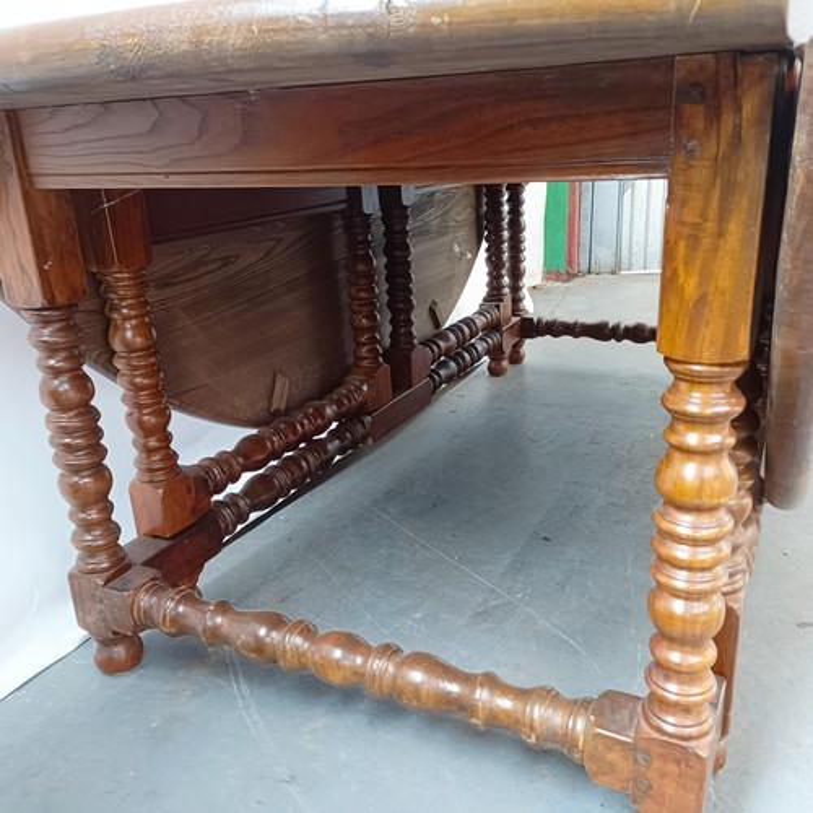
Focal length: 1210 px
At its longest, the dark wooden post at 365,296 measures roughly 0.45 meters.
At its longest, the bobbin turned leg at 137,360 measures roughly 0.53 meters.
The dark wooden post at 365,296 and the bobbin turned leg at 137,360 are 0.73 meters apart.
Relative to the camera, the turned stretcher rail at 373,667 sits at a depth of 1.58 meters.
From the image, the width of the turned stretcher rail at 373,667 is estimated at 0.06 meters.
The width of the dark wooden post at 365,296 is 0.06 meters.
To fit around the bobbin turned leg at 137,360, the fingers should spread 0.06 meters.
